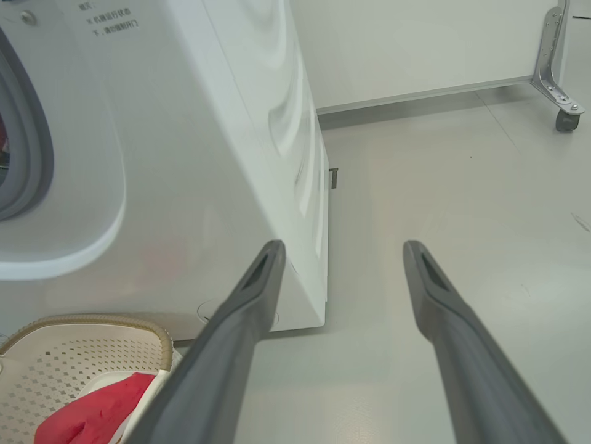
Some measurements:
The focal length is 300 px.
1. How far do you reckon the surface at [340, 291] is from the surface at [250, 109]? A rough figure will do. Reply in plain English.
I'd say 320 millimetres.
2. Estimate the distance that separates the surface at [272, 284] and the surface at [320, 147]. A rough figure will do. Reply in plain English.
It's about 567 millimetres.
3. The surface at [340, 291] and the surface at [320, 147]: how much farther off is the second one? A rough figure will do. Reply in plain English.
Around 144 millimetres deeper.
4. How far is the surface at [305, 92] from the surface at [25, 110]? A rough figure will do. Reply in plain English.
Estimated: 387 millimetres.
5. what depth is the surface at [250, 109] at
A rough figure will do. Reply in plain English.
Around 261 millimetres.
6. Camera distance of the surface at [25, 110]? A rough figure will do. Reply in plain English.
Roughly 230 millimetres from the viewpoint.
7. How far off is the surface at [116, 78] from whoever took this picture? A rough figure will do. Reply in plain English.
Depth: 193 millimetres.
